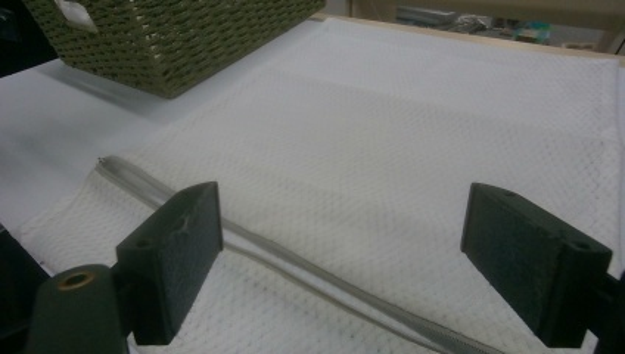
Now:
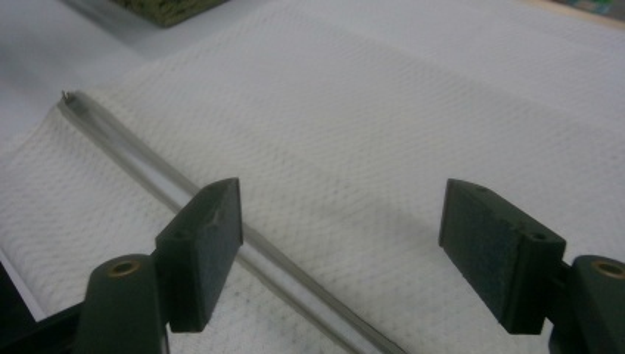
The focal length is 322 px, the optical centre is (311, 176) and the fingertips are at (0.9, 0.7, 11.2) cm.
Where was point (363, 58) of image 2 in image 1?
[340, 100]
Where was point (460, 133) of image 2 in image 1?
[433, 147]
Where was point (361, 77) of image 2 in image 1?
[341, 115]
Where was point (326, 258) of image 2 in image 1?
[332, 253]
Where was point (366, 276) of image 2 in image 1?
[368, 262]
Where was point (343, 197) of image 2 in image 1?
[339, 206]
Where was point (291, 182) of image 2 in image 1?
[295, 201]
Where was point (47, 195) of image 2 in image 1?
[98, 239]
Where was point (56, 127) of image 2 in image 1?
[96, 186]
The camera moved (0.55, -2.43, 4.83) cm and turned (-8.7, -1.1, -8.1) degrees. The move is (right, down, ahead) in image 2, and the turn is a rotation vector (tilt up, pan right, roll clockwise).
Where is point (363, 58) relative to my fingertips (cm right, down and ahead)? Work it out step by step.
Same point in image 1: (340, 100)
Lens distortion: small
Without the rotation = (340, 100) rotated by (8.7, 1.1, 8.1) degrees = (362, 52)
Disparity in y = 52 - 58 = -6 px, too small to triangulate
Depth: about 28.7 cm
Right of the camera = (x - centre x) * depth / focal length = (363 - 311) * 28.7 / 322 = 4.6 cm
Down from the camera = (y - centre y) * depth / focal length = (58 - 176) * 28.7 / 322 = -10.5 cm
Offset = (right, down, depth) - fingertips = (4.6, -10.5, 28.7) - (0.9, 0.7, 11.2) = (3.7, -11.2, 17.5) cm
Between the fingers? no
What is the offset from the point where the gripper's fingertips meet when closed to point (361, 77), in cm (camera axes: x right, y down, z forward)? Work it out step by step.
Same point in image 1: (341, 115)
Lens distortion: small
Without the rotation = (341, 115) rotated by (8.7, 1.1, 8.1) degrees = (361, 68)
Disparity in y = 68 - 77 = -9 px, too small to triangulate
Depth: about 27.1 cm
Right of the camera = (x - centre x) * depth / focal length = (361 - 311) * 27.1 / 322 = 4.2 cm
Down from the camera = (y - centre y) * depth / focal length = (77 - 176) * 27.1 / 322 = -8.3 cm
Offset = (right, down, depth) - fingertips = (4.2, -8.3, 27.1) - (0.9, 0.7, 11.2) = (3.3, -9.0, 15.9) cm
Between the fingers? no
